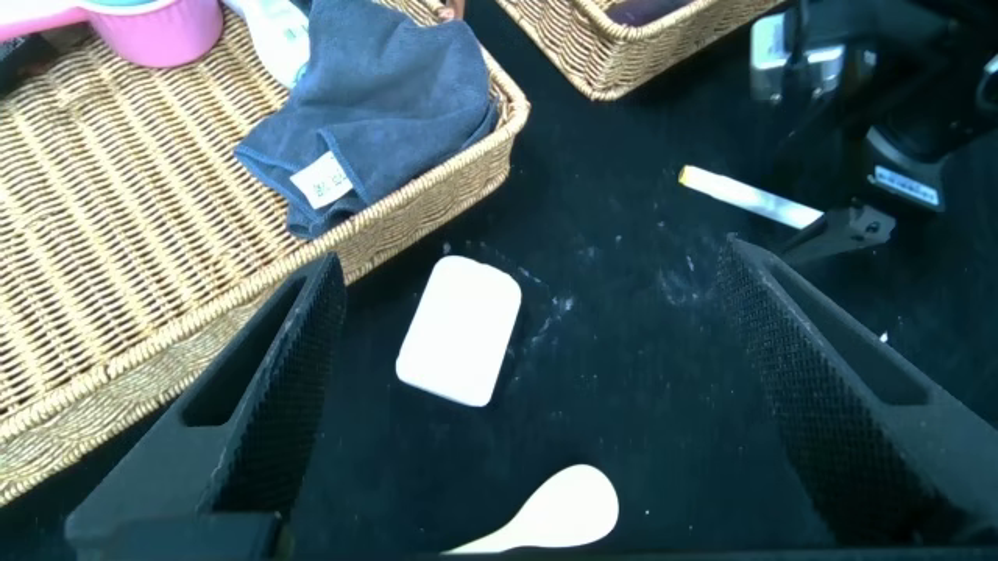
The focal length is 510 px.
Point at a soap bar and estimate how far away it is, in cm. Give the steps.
Pixel: (452, 352)
Endpoints: (438, 395), (484, 265)
Apparent size = √((484 - 438)² + (395 - 265)²) = 138 px
Actual size ≈ 8.6 cm
Depth = focal length × actual size / apparent size = 510 × 8.6 / 138 = 31.8 cm
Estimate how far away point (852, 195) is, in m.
0.291
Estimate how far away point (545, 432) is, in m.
0.309
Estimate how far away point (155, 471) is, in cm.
6.8
